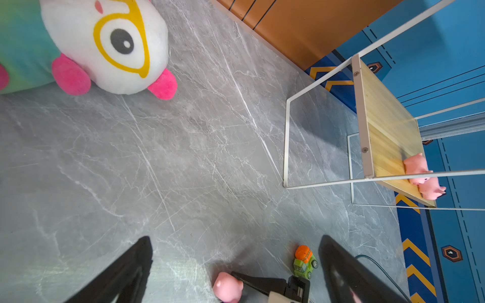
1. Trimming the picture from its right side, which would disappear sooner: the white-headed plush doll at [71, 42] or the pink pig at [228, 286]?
the pink pig
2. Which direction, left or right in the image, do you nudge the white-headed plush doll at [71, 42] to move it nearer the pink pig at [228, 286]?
right
